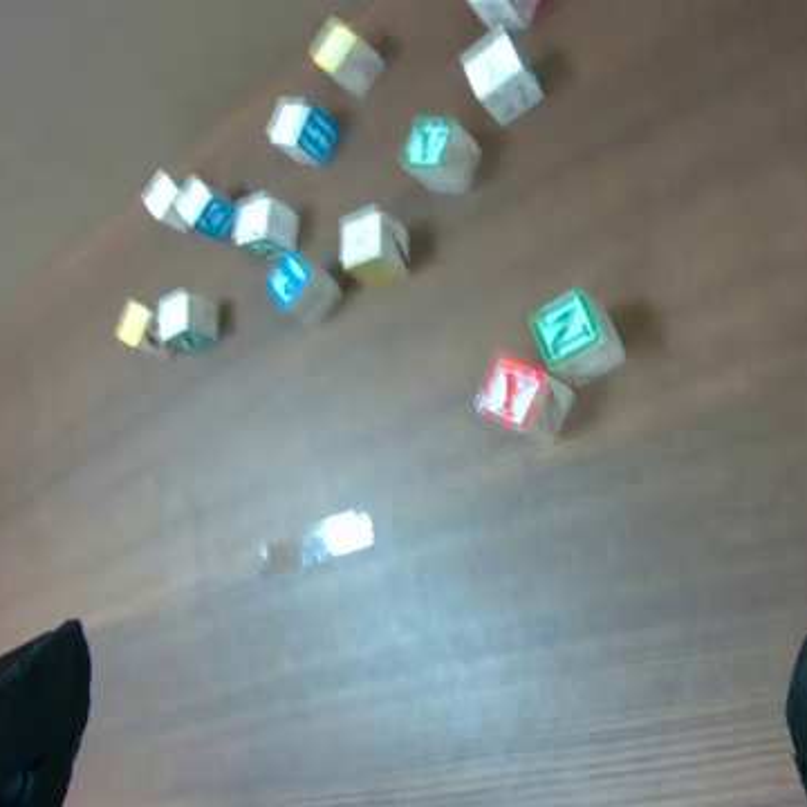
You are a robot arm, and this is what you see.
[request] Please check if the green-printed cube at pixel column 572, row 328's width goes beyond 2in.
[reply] Nope
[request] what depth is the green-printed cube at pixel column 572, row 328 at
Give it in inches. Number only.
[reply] 13.3
